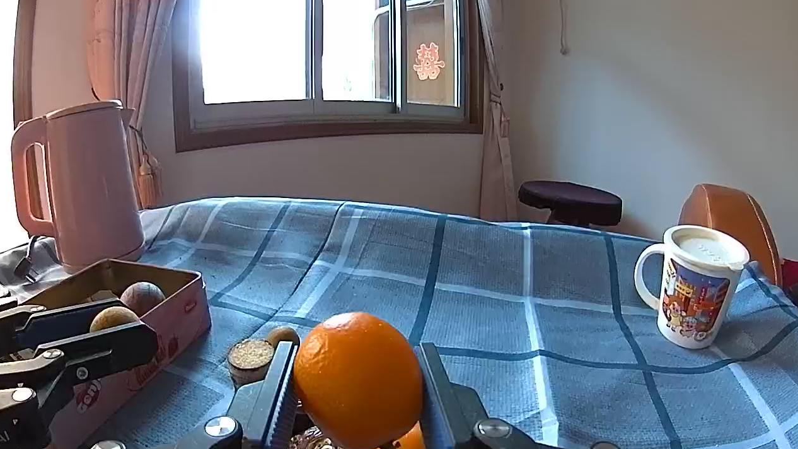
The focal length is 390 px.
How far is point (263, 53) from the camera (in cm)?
136.4
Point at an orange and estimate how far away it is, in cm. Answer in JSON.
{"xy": [357, 374], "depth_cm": 9.3}
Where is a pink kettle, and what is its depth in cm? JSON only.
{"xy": [94, 224], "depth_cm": 43.8}
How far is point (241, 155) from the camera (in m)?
1.33
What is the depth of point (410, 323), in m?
0.34
